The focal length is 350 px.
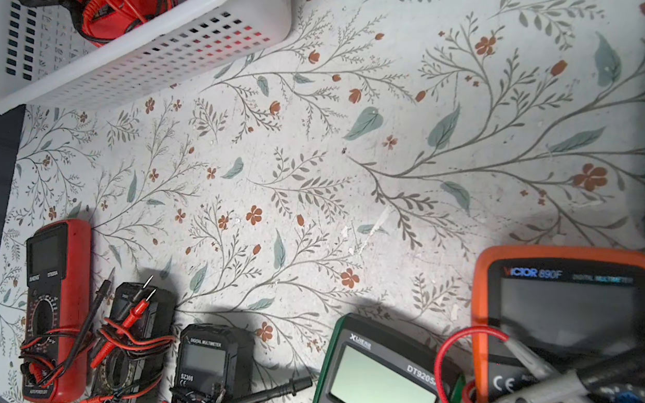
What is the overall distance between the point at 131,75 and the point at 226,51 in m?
0.099

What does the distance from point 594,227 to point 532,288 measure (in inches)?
2.61

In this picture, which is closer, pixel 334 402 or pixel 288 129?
pixel 334 402

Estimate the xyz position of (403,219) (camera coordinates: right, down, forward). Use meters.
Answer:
(0.061, 0.013, 0.268)

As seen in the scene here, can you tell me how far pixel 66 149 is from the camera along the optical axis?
0.482 m

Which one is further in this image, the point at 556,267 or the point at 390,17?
the point at 390,17

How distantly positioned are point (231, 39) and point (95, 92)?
0.172m

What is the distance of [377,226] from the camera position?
0.275 metres

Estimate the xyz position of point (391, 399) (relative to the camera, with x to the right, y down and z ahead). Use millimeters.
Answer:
(45, 121, 222)

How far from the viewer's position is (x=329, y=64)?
1.049ft

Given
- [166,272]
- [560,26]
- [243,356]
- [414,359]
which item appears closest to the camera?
[414,359]

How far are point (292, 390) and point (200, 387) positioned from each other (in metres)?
0.081

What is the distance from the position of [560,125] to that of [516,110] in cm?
2.8

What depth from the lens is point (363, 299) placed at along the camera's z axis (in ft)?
0.882

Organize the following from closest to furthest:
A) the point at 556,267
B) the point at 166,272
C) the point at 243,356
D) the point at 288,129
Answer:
the point at 556,267 → the point at 243,356 → the point at 288,129 → the point at 166,272

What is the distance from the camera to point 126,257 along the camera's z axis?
1.287 ft

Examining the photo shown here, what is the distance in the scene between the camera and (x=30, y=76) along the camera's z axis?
39.8 centimetres

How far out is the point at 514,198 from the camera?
238 millimetres

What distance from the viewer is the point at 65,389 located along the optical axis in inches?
13.65

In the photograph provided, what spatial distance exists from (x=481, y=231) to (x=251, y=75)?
0.255m

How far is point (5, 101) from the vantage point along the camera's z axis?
347mm

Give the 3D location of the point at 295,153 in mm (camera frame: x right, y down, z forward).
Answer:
(-25, -39, 319)
